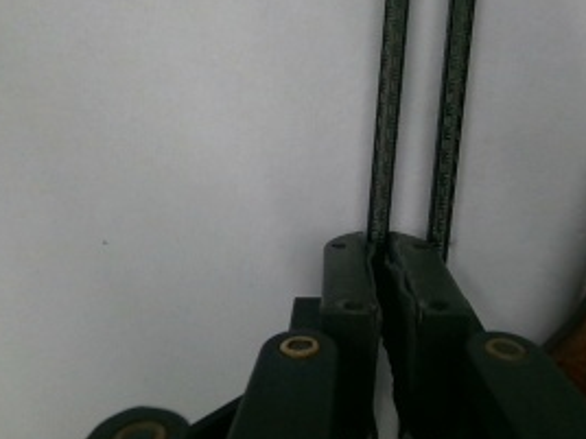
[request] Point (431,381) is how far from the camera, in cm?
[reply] 6.8
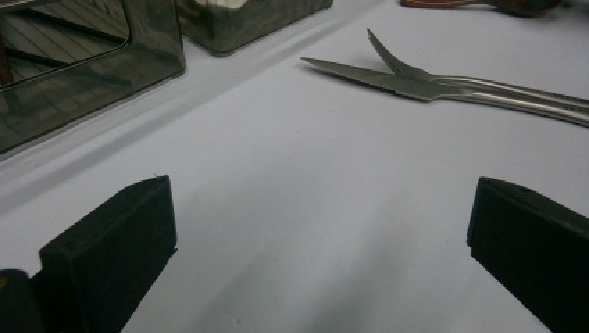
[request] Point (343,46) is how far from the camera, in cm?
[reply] 25.3
